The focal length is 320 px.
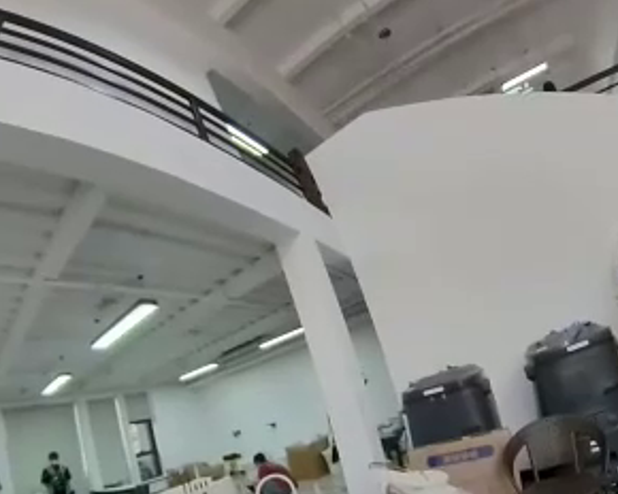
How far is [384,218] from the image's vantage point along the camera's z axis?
10.315ft

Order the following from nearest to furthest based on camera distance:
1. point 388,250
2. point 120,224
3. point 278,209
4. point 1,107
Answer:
1. point 1,107
2. point 120,224
3. point 278,209
4. point 388,250

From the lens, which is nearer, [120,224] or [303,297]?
[120,224]

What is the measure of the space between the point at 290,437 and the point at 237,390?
4.328 feet

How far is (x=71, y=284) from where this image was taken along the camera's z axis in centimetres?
182.2

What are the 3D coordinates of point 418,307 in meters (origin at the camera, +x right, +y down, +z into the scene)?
(0.934, 0.471, 2.794)

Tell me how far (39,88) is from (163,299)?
241.1cm

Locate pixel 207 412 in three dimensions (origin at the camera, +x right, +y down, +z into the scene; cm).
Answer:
(-170.9, 289.7, 502.3)

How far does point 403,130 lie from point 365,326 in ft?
10.601

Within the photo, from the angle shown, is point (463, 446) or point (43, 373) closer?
point (463, 446)

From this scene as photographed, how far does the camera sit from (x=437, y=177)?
117.89 inches

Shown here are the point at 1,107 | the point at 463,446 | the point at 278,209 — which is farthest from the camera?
the point at 278,209

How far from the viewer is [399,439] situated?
3.139 meters

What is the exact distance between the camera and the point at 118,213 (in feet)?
6.110

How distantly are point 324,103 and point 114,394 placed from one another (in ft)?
21.586

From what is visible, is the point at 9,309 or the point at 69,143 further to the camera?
the point at 9,309

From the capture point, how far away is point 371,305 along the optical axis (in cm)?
299.7

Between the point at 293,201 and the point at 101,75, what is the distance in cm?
163.1

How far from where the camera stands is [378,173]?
10.798 feet

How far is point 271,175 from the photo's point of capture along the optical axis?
326.1 cm

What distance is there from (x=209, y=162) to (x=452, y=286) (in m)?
2.055

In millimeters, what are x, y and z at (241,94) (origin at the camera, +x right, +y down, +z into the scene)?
(-776, -2033, 4319)

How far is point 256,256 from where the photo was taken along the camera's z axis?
3.104 m
